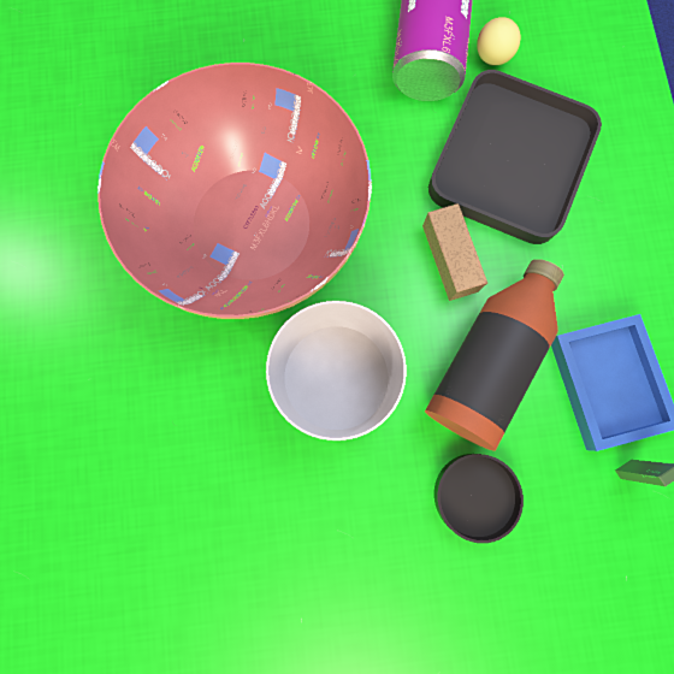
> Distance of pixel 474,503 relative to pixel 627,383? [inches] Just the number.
6.7
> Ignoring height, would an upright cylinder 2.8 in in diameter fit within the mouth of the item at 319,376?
Yes
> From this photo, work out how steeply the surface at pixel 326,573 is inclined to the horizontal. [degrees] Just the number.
0
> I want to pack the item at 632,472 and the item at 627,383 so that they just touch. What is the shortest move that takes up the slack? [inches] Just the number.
0.7
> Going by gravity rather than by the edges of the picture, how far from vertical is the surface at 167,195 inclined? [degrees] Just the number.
45
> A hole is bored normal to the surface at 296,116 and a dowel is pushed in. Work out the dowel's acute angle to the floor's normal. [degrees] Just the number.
59
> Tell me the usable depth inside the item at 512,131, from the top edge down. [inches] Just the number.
0.6
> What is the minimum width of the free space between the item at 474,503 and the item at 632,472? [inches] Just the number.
3.4
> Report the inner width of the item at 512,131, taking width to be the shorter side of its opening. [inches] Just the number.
4.7
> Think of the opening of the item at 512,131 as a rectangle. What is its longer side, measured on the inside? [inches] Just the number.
5.3
